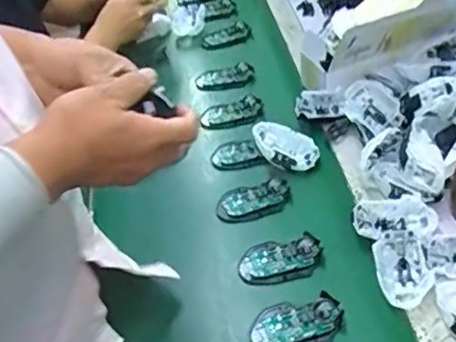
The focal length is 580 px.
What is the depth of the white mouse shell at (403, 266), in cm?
74.8
